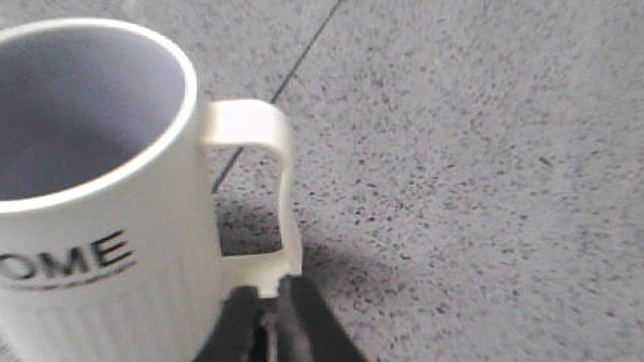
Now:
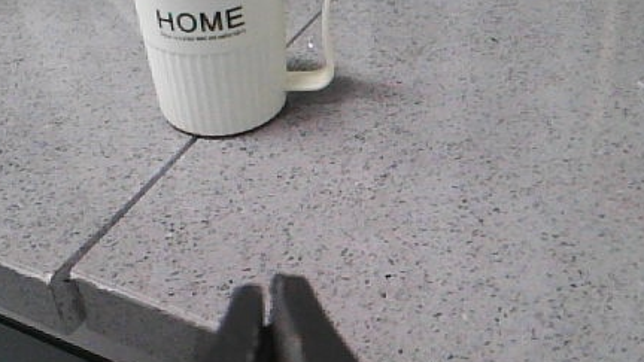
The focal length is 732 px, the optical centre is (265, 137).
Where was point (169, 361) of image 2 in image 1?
out of view
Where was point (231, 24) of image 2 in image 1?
[105, 261]
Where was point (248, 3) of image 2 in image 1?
[134, 221]
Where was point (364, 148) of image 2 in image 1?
out of view
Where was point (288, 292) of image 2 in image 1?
on the gripper
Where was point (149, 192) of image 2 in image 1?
out of view
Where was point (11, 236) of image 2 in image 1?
out of view
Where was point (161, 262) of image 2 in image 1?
out of view
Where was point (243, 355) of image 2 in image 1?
on the gripper
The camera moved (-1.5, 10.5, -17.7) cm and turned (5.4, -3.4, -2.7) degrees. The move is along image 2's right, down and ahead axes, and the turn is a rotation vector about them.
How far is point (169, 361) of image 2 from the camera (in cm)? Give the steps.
Match in image 1: out of view, so can't triangulate
Depth by eye ≈ 32.8 cm
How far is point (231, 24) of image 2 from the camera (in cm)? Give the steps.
Match in image 1: (105, 261)
Lens distortion: small
With the camera's turn undone = (105, 261) rotated by (-5.4, 3.4, 2.7) degrees = (140, 325)
Shift in y = 325 - 24 = 301 px
Pixels from centre = 325 - 137 = 188 px
Depth = (focal length × move down - pixels from centre × move ahead) / shift = (732 × 10.5 - 188 × (-17.7)) / 301 = (7686 - (-3327.6)) / 301 = 11013.6 / 301 = 36.6 cm
